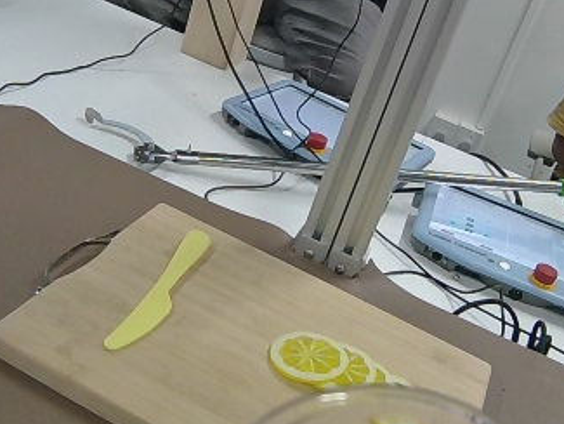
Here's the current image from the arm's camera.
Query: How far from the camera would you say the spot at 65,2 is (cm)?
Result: 147.9
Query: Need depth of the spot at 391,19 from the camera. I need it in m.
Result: 0.652
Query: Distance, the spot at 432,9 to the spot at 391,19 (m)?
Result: 0.036
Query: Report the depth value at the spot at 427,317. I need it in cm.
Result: 74.6
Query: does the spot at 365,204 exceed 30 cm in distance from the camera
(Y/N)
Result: Y
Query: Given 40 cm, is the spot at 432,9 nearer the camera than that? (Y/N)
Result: N
